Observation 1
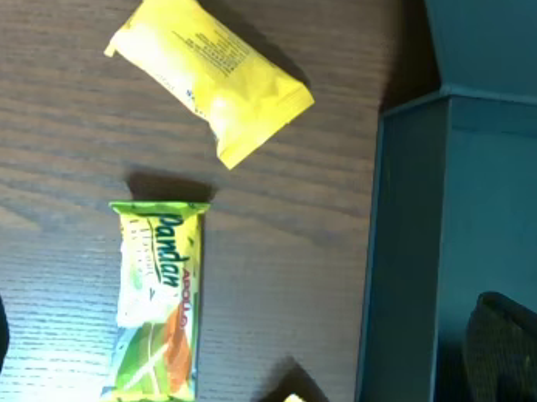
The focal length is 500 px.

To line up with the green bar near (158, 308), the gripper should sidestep left.
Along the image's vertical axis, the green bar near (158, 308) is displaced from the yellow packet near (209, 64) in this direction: down.
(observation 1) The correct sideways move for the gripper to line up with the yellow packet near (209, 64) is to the left.
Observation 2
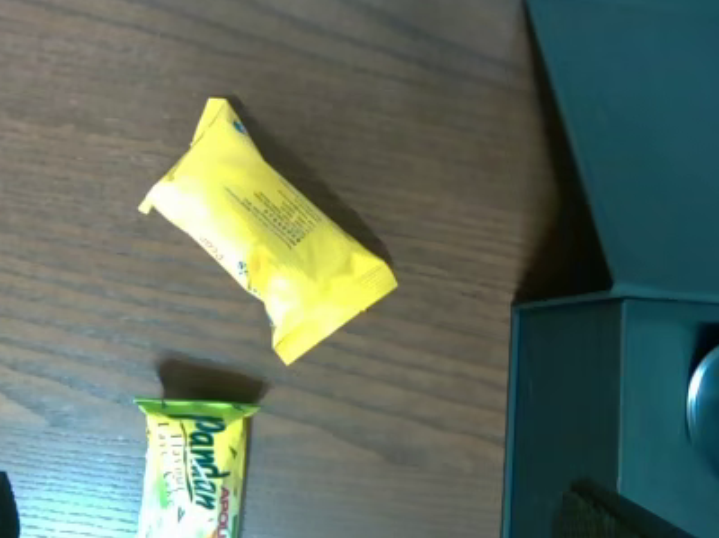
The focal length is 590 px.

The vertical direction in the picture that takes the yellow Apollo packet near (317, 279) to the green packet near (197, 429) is down.
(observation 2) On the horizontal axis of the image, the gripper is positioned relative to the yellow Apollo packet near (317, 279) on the left.
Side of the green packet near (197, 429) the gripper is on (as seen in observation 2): right
